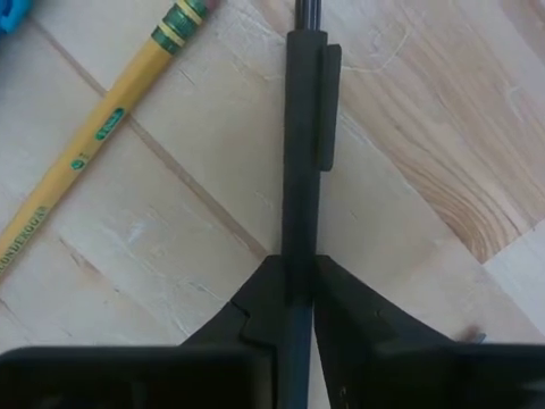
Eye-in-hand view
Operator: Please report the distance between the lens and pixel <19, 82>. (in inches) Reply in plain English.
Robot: The z-distance from the camera to pixel <19, 82> is 4.0 in.
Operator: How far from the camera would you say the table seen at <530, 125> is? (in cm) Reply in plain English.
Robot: Measured from the camera, the table seen at <530, 125> is 10.3 cm away.
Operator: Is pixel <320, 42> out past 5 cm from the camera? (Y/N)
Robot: Y.
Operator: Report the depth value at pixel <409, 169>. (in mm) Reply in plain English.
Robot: Relative to the camera, pixel <409, 169> sits at a depth of 107 mm.
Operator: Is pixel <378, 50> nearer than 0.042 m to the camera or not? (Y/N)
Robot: N.
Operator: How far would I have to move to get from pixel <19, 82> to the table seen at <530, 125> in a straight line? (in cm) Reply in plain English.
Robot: A straight line from pixel <19, 82> to the table seen at <530, 125> would be 14.4 cm long.
